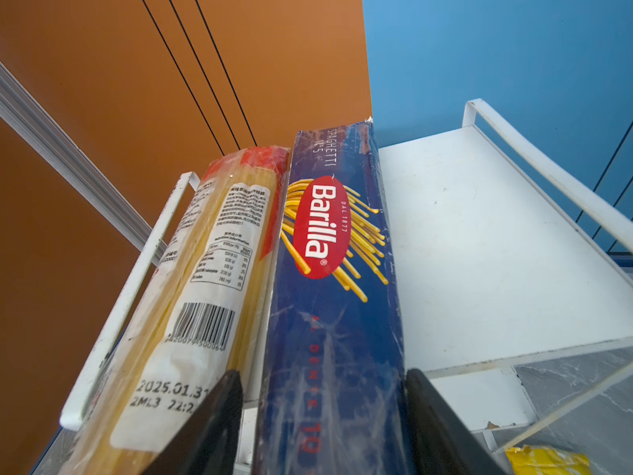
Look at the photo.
Shifting my gaze from the Barilla pack seen at [332, 424] to the yellow pack seen at [532, 461] in this shot, do my eyes move left or right?

right

Which way would a fan aimed from the Barilla pack seen at [332, 424] at the yellow pack seen at [532, 461] push the air, right or left as seen by the camera?

right

Pulled directly away from the camera, would the yellow pack seen at [532, 461] lead the way ahead of the Barilla pack seen at [332, 424]?

yes

